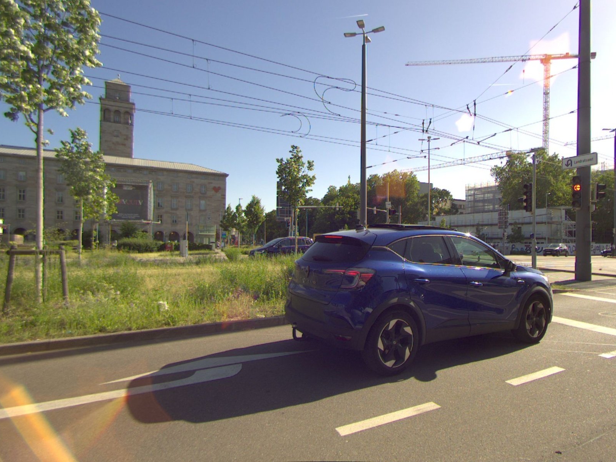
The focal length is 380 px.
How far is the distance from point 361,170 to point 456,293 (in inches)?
792

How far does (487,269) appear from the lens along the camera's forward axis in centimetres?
488

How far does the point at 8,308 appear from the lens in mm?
6235

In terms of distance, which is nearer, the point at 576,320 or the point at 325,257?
the point at 325,257

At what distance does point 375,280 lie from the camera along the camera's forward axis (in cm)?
398

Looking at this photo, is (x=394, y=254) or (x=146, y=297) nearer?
(x=394, y=254)

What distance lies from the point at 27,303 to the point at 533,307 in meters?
7.78

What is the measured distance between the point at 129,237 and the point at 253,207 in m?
14.8

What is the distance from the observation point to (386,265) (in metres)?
4.03

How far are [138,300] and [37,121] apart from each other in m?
3.20

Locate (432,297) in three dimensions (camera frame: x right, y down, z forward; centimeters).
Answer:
(146, 75, 437)

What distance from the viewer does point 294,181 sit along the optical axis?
66.5 feet

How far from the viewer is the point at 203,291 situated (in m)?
7.40

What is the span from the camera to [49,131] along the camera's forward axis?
6622mm

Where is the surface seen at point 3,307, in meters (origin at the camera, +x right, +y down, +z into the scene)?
(-4.52, 1.10, 5.93)

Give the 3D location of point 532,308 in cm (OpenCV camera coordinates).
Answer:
(329, 109, 534)

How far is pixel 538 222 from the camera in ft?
230

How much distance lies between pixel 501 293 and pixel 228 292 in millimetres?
5023

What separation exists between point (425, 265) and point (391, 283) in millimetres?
591

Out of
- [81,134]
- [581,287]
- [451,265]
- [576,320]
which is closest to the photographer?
[451,265]

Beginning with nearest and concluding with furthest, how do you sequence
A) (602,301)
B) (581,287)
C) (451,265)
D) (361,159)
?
(451,265), (602,301), (581,287), (361,159)

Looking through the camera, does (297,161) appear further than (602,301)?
Yes

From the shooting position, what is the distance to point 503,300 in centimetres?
497
